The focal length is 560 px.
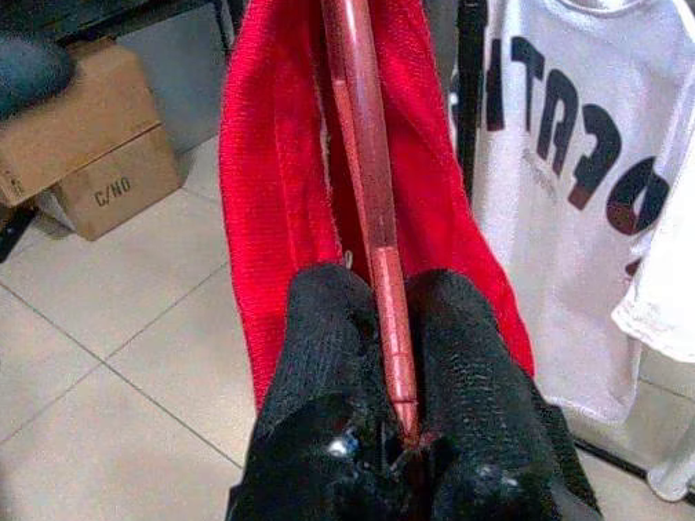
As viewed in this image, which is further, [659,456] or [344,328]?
[659,456]

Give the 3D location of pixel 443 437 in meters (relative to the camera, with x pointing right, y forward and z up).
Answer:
(0.011, 0.062, -0.019)

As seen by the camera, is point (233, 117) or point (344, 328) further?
point (233, 117)

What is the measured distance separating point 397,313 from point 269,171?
0.209 feet

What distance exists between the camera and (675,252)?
16.95 inches

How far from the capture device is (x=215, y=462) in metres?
0.988

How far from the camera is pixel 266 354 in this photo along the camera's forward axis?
0.422 feet

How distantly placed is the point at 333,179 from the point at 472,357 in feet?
0.257

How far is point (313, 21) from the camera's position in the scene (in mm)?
121

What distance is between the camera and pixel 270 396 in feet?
0.224

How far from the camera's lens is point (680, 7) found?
14.60 inches

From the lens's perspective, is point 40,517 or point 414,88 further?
point 40,517

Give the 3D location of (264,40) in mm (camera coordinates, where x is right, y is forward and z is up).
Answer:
(-18, 117, 47)

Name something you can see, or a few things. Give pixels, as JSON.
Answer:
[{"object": "red hanger", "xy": [368, 186]}]

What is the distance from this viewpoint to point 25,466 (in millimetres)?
1012

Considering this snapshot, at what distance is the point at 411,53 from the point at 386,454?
9.2 cm

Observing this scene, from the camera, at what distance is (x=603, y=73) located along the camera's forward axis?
45.8 cm

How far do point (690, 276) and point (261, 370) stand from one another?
0.421 m
